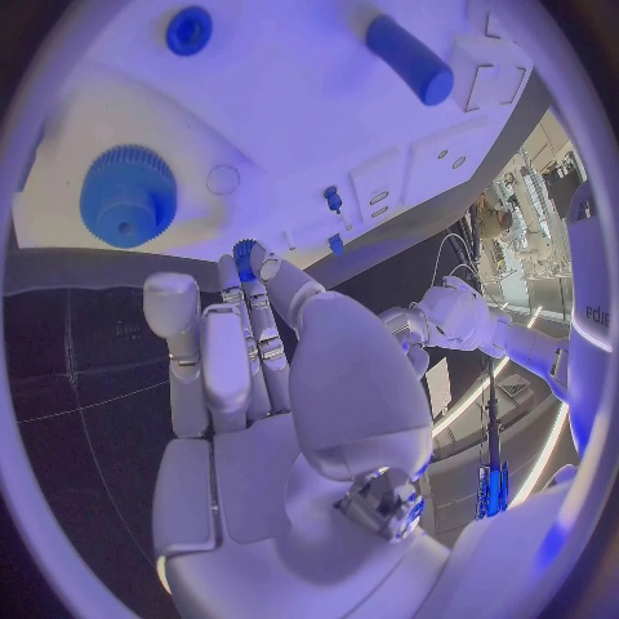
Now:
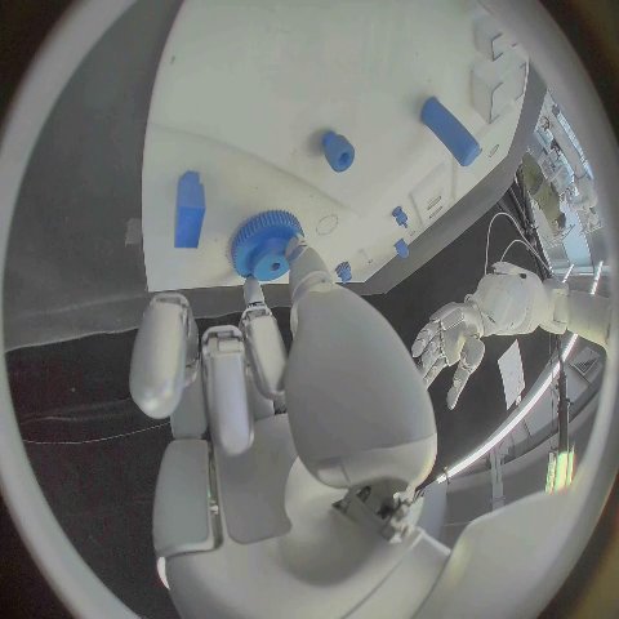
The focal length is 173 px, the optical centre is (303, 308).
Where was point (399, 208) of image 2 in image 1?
[333, 188]
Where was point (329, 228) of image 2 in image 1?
[227, 188]
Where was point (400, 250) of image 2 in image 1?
[334, 248]
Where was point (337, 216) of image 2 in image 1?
[236, 170]
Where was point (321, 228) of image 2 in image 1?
[214, 185]
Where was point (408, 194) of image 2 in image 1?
[347, 173]
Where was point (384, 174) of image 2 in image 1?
[304, 113]
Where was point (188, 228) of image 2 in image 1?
moved
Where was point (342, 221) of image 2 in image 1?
[246, 181]
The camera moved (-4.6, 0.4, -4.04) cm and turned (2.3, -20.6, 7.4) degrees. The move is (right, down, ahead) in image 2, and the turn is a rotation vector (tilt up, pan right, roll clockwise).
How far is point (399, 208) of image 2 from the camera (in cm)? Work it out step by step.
Same point in image 1: (333, 188)
Lens distortion: too large to triangulate
Estimated depth ≈ 17.4 cm
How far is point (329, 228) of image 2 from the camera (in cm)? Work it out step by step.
Same point in image 1: (227, 188)
Lens distortion: too large to triangulate
Estimated depth ≈ 16.1 cm
